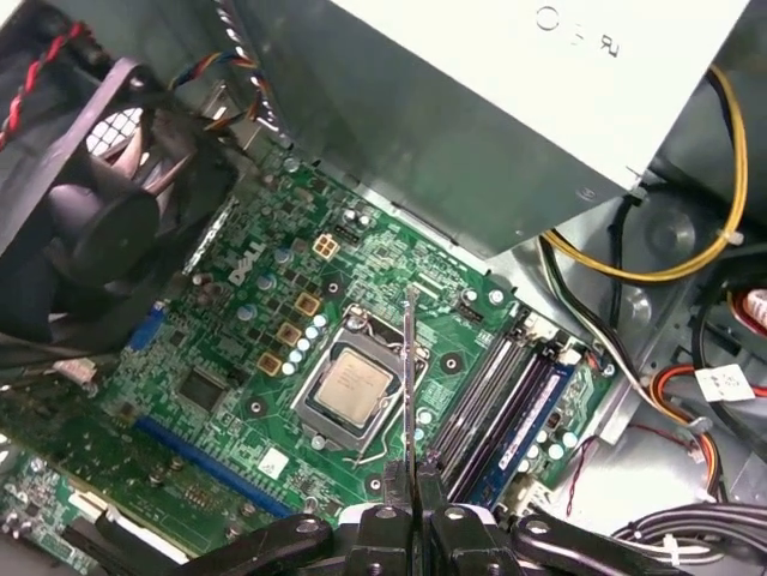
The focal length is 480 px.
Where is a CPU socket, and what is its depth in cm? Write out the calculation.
Location: (350, 395)
Endpoints: (324, 437), (390, 325)
Span in the image = sqrt((390 - 324)^2 + (437 - 325)^2) = 130 px
True span ≈ 6.7 cm
Depth = focal length * true span / span in the image = 480 * 6.7 / 130 = 24.7 cm
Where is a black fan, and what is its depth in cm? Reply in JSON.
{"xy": [118, 219], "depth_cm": 14.7}
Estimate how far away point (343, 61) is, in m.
0.145
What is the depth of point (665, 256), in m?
0.273
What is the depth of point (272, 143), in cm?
25.8
